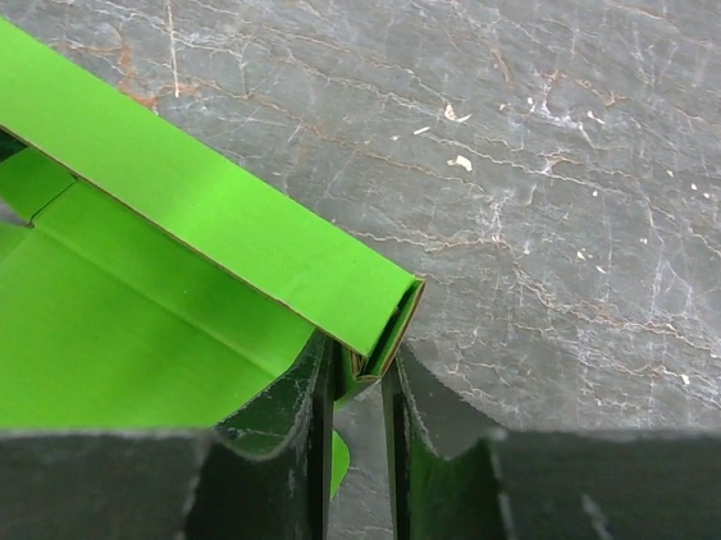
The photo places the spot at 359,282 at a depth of 106 mm.
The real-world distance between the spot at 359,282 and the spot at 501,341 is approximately 108 mm.
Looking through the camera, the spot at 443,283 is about 198 mm away.
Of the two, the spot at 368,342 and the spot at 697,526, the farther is the spot at 368,342.
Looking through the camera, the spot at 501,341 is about 195 mm away.
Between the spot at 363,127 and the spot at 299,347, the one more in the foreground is the spot at 299,347.
